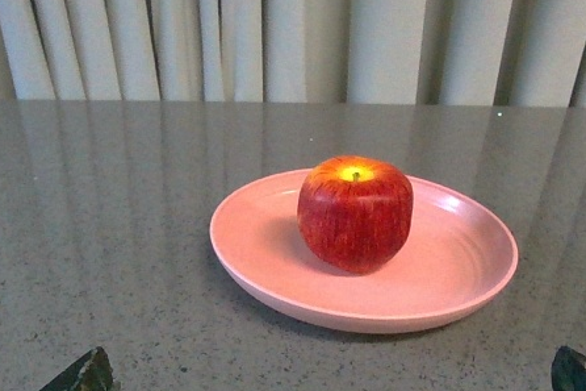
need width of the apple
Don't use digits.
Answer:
seven centimetres
